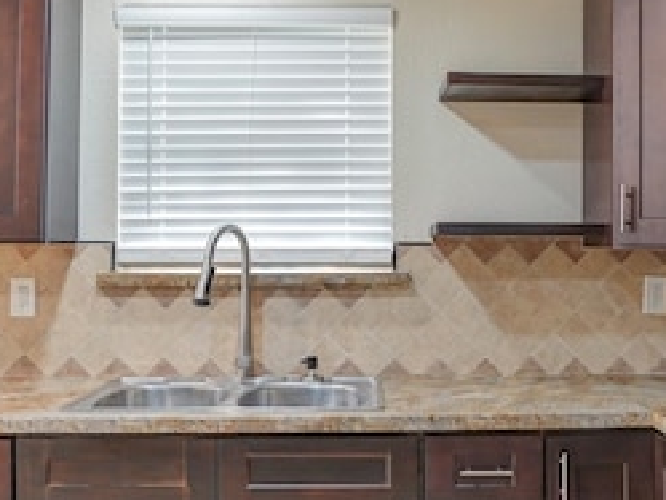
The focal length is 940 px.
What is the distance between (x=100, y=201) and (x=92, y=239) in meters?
0.12

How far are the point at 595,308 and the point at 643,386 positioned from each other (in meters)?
0.32

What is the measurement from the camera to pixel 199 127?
3051 millimetres

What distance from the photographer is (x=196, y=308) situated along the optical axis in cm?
305

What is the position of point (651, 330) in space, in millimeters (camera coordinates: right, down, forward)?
(1021, 256, 2942)

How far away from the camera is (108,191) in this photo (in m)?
3.06

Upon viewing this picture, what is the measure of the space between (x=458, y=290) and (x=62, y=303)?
1.25 m

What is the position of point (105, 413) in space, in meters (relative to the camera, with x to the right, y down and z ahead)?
(-0.56, 0.41, 2.43)

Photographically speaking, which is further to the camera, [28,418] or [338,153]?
[338,153]

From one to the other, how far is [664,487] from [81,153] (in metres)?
2.01

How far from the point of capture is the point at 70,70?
294cm

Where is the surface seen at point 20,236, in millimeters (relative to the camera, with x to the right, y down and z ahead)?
(-869, -40, 2712)

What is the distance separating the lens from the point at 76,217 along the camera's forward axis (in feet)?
9.82

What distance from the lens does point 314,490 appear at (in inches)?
94.0

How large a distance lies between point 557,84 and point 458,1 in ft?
1.64

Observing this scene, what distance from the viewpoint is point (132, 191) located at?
3060 mm

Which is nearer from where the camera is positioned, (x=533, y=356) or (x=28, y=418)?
(x=28, y=418)

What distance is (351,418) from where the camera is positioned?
2.35m

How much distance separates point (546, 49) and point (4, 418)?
1924 millimetres

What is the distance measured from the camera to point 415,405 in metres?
2.48
